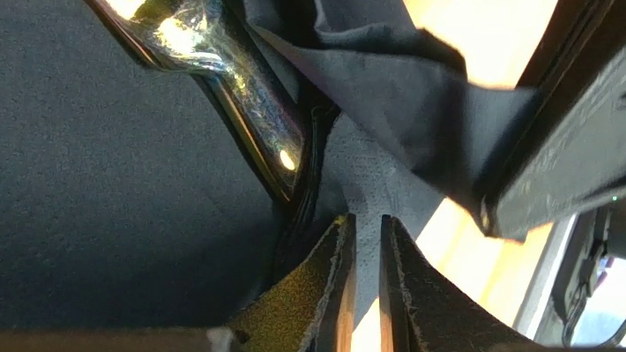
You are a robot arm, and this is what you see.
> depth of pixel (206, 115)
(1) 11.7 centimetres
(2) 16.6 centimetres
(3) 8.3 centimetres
1
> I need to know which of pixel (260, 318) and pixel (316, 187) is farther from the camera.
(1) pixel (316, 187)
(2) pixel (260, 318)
1
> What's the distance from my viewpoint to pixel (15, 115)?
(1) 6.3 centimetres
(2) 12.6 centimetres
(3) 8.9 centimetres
3
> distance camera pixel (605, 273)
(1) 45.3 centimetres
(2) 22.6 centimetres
1
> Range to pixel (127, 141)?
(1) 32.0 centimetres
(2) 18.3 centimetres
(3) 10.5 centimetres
3
